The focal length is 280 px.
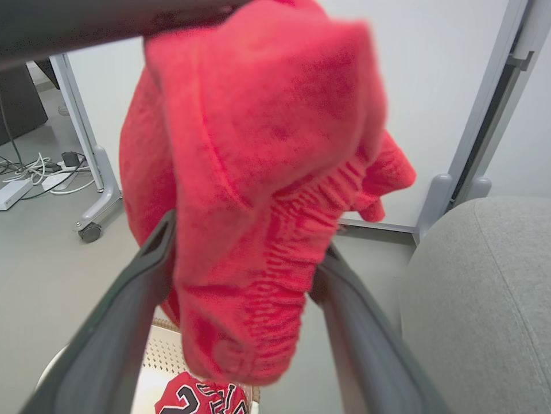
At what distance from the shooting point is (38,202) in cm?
97.2

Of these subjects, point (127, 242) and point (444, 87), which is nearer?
point (444, 87)

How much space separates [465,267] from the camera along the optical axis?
14.14 inches

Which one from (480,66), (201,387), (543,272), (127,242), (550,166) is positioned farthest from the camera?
(127,242)

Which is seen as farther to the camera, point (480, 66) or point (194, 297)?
point (480, 66)

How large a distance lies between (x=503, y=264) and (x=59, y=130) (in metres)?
2.074

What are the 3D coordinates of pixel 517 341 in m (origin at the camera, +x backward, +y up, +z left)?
(-0.261, -0.118, -0.214)

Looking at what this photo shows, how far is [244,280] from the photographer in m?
0.080

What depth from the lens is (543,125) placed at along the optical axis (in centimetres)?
59.0

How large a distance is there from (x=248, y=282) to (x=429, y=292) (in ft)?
1.344

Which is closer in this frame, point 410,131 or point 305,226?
point 305,226

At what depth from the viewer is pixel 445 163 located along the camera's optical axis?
67.4 cm

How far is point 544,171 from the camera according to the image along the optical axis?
0.644m

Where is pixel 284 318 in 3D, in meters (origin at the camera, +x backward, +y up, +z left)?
(-0.083, -0.033, -0.002)

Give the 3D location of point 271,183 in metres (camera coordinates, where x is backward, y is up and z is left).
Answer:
(-0.065, 0.005, 0.001)

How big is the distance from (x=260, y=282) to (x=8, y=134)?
6.950ft

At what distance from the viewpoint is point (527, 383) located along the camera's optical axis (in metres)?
0.233

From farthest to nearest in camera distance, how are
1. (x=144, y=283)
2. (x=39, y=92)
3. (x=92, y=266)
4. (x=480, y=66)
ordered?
1. (x=39, y=92)
2. (x=92, y=266)
3. (x=480, y=66)
4. (x=144, y=283)

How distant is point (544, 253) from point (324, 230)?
365mm

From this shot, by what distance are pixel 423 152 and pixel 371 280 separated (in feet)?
1.075

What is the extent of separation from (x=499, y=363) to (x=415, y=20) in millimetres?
550

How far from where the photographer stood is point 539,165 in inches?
25.10

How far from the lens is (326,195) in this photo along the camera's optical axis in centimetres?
7.5
